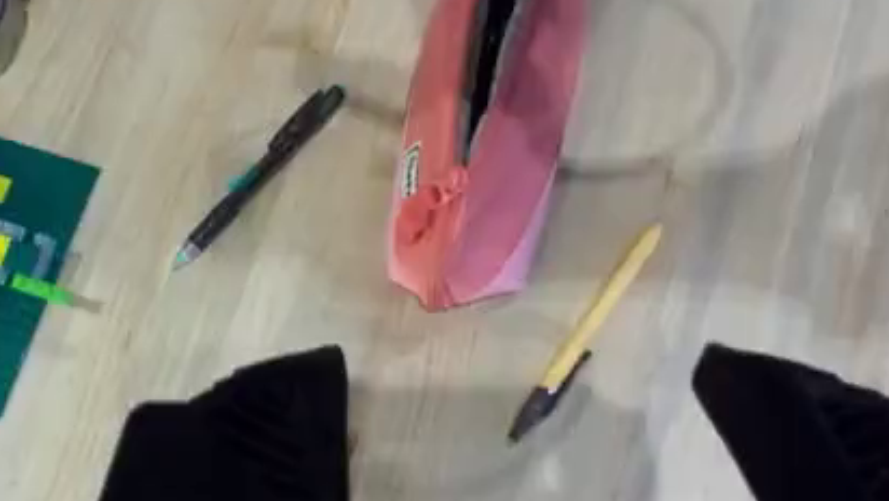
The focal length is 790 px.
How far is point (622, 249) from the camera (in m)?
0.444
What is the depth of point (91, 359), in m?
0.459
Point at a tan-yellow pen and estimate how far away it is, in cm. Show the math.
Pixel: (572, 355)
Edge pixels: (514, 441), (658, 226)
Span in the image = √((658 - 514)² + (441 - 226)²) = 259 px
Real span ≈ 14.5 cm
Distance from the camera = focal length × real span / span in the image = 790 × 14.5 / 259 = 44.2 cm
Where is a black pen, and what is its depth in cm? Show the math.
Pixel: (322, 102)
Edge pixels: (173, 262), (339, 87)
Span in the image = √((339 - 173)² + (262 - 87)²) = 241 px
Real span ≈ 14.3 cm
Distance from the camera = focal length × real span / span in the image = 790 × 14.3 / 241 = 46.9 cm
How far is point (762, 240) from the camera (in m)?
0.438
